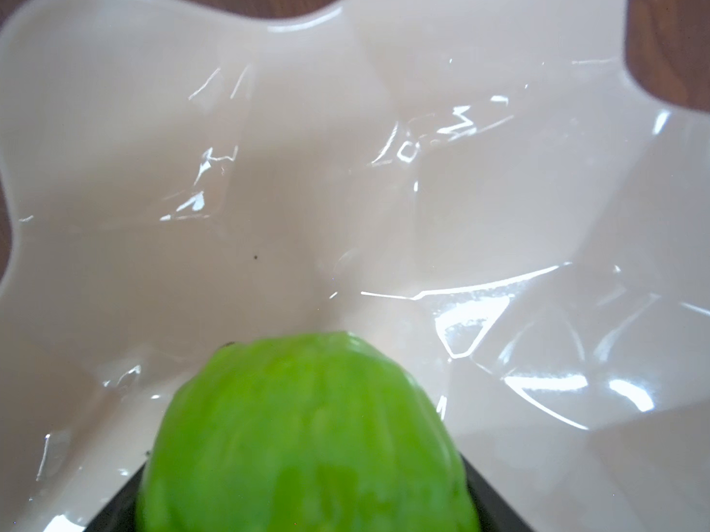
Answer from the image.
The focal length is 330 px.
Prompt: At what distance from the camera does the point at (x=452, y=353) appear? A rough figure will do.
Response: roughly 0.14 m

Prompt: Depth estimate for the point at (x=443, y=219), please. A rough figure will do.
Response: roughly 0.12 m

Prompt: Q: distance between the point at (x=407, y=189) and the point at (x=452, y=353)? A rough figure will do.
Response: roughly 0.07 m

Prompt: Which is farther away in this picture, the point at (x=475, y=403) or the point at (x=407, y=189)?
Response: the point at (x=475, y=403)

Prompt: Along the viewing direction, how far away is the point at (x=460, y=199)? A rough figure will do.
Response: roughly 0.11 m

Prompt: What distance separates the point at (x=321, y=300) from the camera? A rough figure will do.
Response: roughly 0.11 m

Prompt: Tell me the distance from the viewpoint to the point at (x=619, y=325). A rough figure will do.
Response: roughly 0.13 m

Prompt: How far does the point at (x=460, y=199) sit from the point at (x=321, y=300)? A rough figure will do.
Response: roughly 0.06 m

